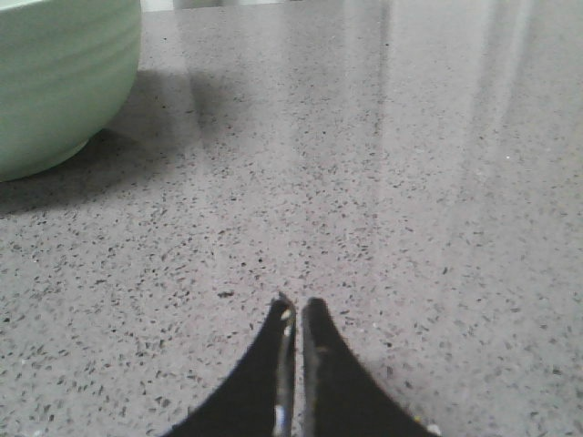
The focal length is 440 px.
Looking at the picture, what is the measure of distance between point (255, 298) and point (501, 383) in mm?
89

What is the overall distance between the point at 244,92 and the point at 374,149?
0.129 meters

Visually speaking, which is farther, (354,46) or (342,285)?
(354,46)

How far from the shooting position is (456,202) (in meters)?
0.217

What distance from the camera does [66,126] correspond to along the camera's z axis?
0.739 feet

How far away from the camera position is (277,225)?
0.690 ft

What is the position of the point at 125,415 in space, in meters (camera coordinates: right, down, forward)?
(-0.052, 0.064, 0.139)

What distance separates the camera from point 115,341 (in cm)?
16.2

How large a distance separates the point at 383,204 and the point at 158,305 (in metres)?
0.114

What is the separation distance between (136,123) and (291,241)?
168 mm

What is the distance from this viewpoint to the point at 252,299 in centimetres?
17.4

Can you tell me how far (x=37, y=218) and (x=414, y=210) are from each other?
186 mm

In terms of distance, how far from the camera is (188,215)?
0.721ft

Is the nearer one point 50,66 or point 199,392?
point 199,392

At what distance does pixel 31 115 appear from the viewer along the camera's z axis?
0.675 ft

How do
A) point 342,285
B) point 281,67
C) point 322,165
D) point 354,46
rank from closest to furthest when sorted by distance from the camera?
point 342,285 < point 322,165 < point 281,67 < point 354,46

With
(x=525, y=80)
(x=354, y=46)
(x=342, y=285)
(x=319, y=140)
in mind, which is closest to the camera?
(x=342, y=285)

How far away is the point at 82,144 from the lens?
10.82 inches

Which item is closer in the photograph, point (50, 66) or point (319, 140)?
point (50, 66)

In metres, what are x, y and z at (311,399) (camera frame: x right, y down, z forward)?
(0.003, 0.031, 0.073)

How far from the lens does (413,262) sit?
7.31 inches

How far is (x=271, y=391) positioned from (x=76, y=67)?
190 millimetres

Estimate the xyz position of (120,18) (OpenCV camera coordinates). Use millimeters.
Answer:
(-86, -94, 222)
